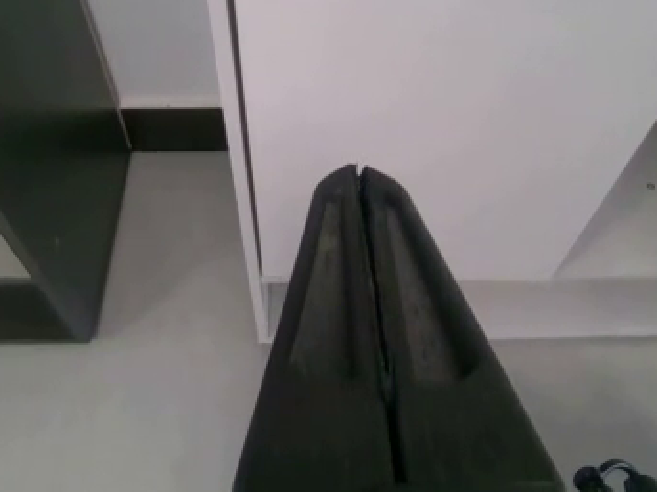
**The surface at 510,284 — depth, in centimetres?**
Around 62.6 centimetres

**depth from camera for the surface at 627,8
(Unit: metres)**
Around 0.285 metres

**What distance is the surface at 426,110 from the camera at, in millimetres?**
Around 339 millimetres

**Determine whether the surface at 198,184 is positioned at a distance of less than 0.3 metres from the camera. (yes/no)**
No

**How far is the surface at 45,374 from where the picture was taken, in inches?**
Around 23.5 inches

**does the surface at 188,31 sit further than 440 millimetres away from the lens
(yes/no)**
Yes

